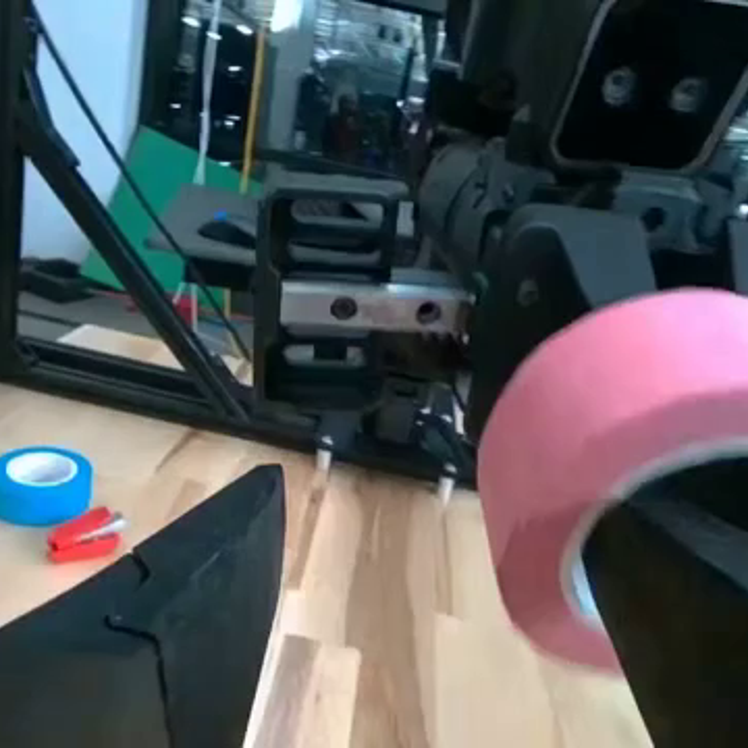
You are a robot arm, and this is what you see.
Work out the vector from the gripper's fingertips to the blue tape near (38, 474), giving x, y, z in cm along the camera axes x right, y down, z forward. [-22.8, 4.7, 32.8]
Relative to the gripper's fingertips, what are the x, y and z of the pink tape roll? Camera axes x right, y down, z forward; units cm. [3.0, -1.8, -2.2]
